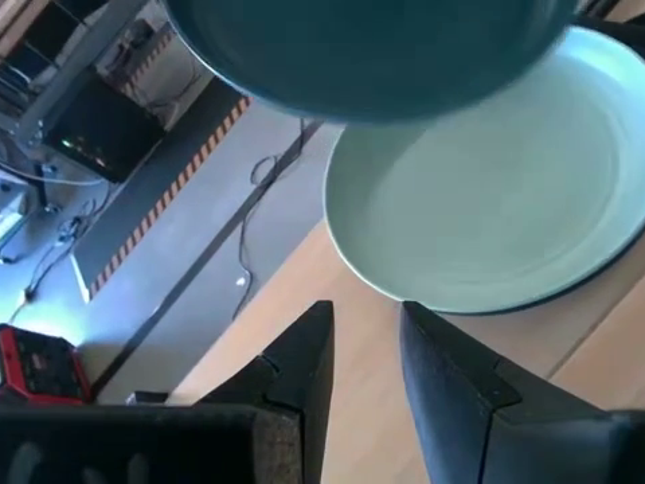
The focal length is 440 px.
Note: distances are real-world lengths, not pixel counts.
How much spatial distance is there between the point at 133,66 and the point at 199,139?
2.877ft

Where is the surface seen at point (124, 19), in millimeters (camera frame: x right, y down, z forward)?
(-1137, -1278, 2515)

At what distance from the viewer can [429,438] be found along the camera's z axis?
8.4 cm

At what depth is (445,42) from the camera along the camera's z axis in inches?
6.90

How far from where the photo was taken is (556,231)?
245 mm

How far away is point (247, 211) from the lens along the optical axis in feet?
6.497

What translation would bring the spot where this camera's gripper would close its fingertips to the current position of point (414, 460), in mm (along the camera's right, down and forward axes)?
(40, 104, 135)

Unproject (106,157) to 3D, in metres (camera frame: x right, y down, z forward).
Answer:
(-1.265, -0.493, 2.575)

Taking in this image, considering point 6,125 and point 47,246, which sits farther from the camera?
point 47,246

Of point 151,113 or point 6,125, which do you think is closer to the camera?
point 6,125

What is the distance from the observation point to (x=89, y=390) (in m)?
2.065

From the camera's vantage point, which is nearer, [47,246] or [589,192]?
[589,192]

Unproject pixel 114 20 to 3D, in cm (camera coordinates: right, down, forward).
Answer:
(-117.7, -125.5, 248.5)

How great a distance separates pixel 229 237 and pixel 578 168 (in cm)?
182.3

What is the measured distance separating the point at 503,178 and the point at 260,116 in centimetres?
208.2

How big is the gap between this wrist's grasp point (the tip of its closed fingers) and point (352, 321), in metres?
0.195

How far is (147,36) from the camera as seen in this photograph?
2870 millimetres

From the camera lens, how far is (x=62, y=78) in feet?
7.779

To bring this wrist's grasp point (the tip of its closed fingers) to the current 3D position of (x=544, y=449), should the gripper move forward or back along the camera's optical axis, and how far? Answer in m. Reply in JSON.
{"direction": "back", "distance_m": 0.061}

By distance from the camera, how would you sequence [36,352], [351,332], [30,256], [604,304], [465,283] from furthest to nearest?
1. [30,256]
2. [36,352]
3. [351,332]
4. [465,283]
5. [604,304]

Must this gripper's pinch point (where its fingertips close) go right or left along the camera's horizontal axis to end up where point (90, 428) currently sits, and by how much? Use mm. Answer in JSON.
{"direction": "left", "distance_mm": 31}

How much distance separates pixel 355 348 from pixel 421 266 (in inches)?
2.80

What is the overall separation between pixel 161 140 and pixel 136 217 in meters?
0.519

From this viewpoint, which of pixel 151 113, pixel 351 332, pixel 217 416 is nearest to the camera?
pixel 217 416

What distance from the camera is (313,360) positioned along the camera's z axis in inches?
2.87

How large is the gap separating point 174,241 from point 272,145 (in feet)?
2.261

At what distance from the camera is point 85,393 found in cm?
202.4
